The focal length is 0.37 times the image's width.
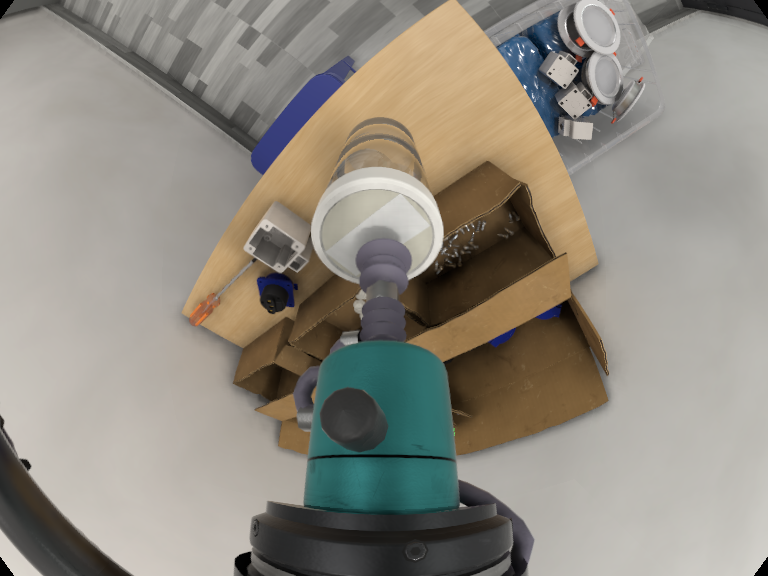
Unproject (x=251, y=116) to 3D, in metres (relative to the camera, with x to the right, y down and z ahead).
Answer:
(-0.482, -0.624, 0.818)

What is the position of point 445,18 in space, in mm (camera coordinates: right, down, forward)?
(51, -225, 155)

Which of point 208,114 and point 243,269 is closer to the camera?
point 243,269

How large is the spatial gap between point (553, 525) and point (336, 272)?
37.7 centimetres

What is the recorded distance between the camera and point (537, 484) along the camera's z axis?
25.9 cm

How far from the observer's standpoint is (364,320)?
3.84 inches

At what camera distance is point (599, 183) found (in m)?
0.408

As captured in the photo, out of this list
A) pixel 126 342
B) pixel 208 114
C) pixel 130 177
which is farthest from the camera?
pixel 208 114

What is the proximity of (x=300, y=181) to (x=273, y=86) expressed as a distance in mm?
808

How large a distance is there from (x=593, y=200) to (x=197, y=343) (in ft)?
2.593

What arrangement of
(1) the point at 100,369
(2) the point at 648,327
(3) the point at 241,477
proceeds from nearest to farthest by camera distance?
(2) the point at 648,327 < (1) the point at 100,369 < (3) the point at 241,477

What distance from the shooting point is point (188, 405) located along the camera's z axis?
0.377 meters

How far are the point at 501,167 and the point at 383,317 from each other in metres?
0.244

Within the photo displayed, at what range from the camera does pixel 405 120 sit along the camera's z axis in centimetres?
22.8

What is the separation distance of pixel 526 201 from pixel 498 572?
0.244 m

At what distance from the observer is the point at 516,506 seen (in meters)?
0.258

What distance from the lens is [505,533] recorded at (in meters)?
0.037

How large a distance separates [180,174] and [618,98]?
1045 millimetres

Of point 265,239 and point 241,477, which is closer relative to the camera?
point 265,239

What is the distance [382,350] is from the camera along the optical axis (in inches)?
2.74

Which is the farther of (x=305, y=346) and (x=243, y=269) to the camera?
(x=305, y=346)

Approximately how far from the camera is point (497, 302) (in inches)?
9.37

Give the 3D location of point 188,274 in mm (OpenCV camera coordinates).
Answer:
(-411, -28, 496)
